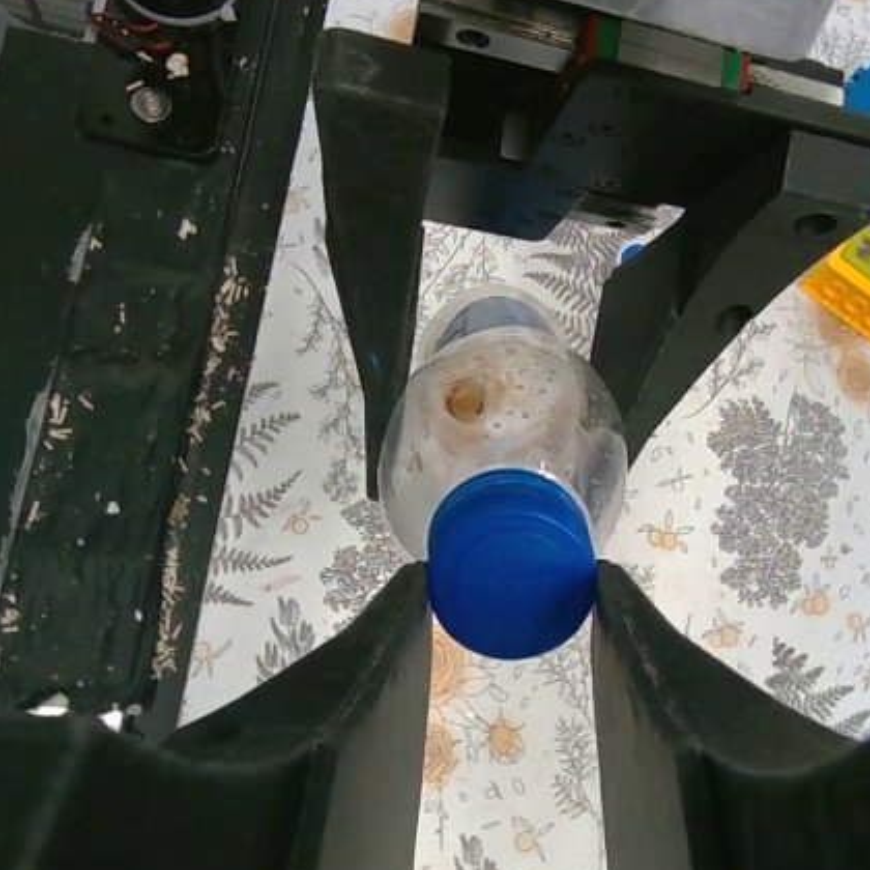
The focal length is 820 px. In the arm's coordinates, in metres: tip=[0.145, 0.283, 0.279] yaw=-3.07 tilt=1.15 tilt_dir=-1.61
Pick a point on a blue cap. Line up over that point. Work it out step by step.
Blue cap: at (510, 535)
Going straight down, the gripper lands at: (515, 581)
Error right in the image ≈ -0.004 m
Error up in the image ≈ 0.005 m
Image right, in the arm's axes = (cos(yaw), sin(yaw)) = (cos(-3.07), sin(-3.07)) = (-0.997, -0.072)
Image up, in the arm's axes = (-sin(yaw), cos(yaw)) = (0.072, -0.997)
Move = error right × image right + error up × image up = -0.004 × (-0.997, -0.072) + 0.005 × (0.072, -0.997) = (0.004, -0.005) m
Goal = tip + move = (0.145, 0.283) + (0.004, -0.005) = (0.149, 0.278) m
Length of the move = √(0.004² + (-0.005)²) = 0.006 m
Lined up before moving (within 0.02 m)? 0.006 < 0.02, so yes
